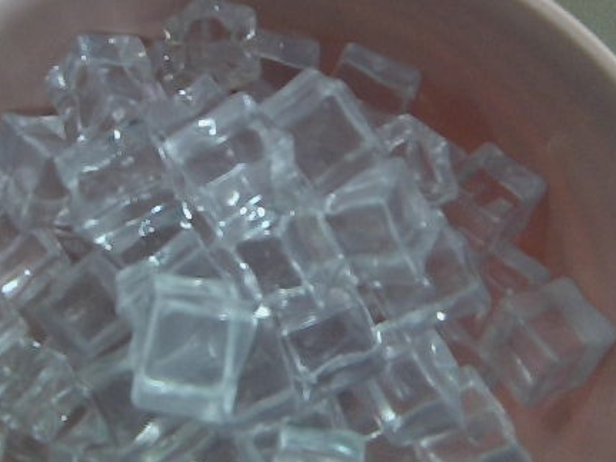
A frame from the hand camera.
Report the depth value at the ice near (546, 338). I need it in m.
0.166
I need the width of the ice near (546, 338). I need it in m.
0.029
